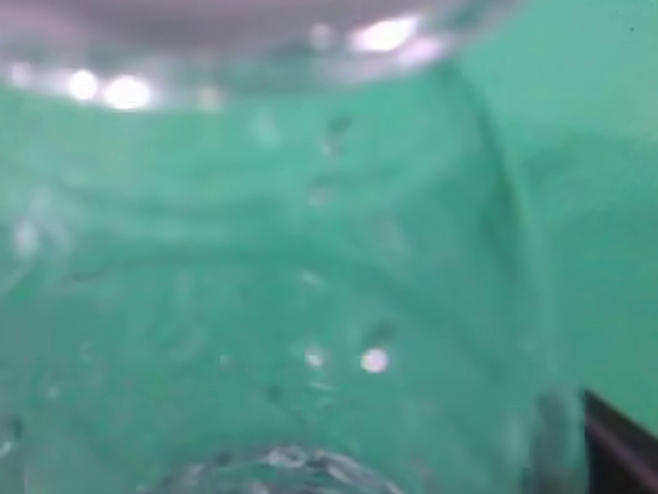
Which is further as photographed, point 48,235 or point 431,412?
point 48,235

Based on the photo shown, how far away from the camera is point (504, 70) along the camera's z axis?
0.364m

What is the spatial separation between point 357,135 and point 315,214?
0.052 metres

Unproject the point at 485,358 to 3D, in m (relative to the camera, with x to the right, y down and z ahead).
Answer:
(0.043, 0.030, 0.246)

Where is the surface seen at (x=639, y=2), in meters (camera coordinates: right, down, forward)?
(0.146, -0.116, 0.415)

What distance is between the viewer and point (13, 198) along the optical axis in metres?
0.290

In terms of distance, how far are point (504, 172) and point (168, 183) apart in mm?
119

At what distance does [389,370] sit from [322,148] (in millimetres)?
111

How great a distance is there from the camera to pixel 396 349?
249 millimetres

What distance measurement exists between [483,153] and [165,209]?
0.118 m

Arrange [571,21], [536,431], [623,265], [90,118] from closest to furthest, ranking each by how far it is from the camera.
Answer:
[536,431] → [623,265] → [90,118] → [571,21]

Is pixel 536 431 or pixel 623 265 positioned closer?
pixel 536 431

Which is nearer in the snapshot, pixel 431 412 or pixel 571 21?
pixel 431 412

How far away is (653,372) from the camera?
0.238m

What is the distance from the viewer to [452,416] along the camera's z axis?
9.10 inches

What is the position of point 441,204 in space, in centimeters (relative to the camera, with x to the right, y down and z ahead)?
(3.9, -1.5, 30.0)

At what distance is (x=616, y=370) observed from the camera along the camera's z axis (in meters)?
0.238

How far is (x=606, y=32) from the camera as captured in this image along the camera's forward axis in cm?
39.1

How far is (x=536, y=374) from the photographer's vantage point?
9.44 inches

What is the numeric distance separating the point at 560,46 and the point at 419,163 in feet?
0.355

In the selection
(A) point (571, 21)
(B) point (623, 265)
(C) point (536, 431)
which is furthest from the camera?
(A) point (571, 21)

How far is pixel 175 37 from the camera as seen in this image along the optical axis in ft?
1.257

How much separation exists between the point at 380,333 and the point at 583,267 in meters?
0.067
